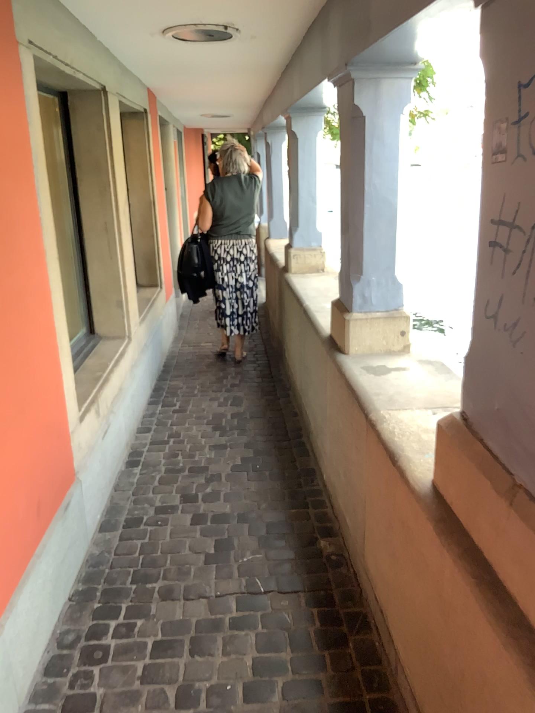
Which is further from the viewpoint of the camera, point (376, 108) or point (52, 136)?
point (52, 136)

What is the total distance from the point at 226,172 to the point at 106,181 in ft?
4.21

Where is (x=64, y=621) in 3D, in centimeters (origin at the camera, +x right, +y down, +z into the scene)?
(-68, 91, 200)

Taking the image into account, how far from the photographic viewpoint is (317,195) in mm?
4348

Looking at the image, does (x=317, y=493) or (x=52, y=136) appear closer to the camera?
(x=317, y=493)

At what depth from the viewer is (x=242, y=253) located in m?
4.48

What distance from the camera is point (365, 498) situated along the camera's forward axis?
2066mm

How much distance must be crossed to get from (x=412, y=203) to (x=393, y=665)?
5.45ft

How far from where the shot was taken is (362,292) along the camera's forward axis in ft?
8.04

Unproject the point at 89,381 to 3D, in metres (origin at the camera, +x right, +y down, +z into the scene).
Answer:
(-0.82, 0.15, 2.78)

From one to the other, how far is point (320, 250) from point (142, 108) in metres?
1.69

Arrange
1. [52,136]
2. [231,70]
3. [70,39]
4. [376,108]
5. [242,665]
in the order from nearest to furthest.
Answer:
[242,665], [376,108], [70,39], [52,136], [231,70]

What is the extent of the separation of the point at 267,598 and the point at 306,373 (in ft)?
4.58

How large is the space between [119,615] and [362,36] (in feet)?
6.70

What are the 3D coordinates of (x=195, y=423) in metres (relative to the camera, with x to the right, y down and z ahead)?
(-0.42, 0.44, 3.55)

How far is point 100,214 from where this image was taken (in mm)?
3314

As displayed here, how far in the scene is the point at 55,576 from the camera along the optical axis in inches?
78.1

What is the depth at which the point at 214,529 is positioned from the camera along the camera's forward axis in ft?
8.22

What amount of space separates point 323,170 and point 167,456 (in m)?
2.35

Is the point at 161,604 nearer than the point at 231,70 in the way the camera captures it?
Yes

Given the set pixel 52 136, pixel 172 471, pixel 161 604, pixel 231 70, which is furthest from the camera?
pixel 231 70

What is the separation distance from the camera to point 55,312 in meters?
2.07

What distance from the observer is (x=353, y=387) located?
215 cm
